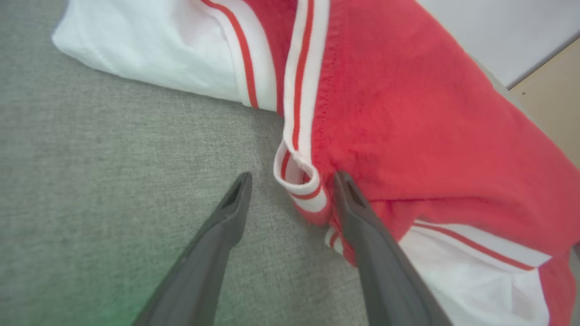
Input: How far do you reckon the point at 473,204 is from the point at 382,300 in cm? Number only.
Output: 8.5
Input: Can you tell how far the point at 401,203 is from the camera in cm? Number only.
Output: 10.8
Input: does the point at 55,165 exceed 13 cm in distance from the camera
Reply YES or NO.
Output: NO
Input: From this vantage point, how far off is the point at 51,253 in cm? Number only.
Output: 6.9
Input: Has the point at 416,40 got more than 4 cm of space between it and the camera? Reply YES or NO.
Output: YES
